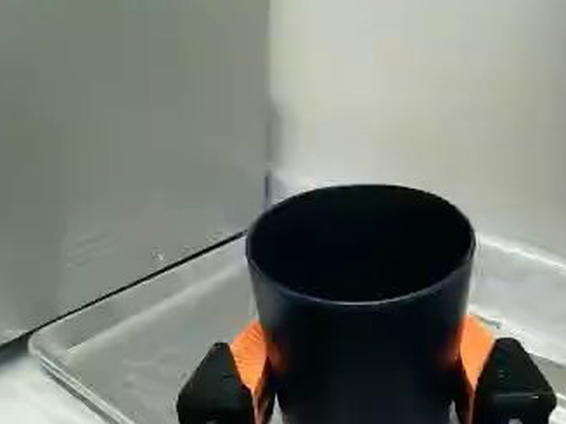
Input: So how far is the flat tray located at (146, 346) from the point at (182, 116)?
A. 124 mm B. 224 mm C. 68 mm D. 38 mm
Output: B.
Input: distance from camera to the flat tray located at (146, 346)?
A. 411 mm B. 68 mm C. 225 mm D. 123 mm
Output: A.
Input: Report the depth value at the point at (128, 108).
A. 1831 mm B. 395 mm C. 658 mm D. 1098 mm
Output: B.
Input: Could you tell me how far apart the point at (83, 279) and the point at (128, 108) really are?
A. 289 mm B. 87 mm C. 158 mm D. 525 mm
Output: C.
